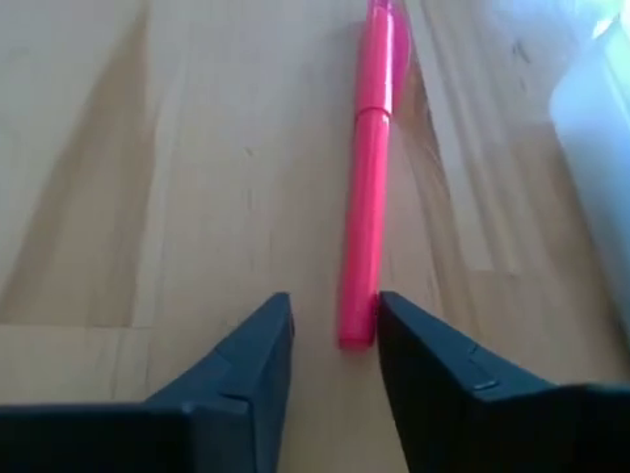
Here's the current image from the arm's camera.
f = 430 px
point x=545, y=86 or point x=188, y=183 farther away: Point x=545, y=86.
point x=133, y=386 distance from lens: 8.5 centimeters.
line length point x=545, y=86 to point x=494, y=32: 2.8 centimeters.
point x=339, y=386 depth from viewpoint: 9.2 centimeters.
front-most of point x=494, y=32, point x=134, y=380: Point x=134, y=380.
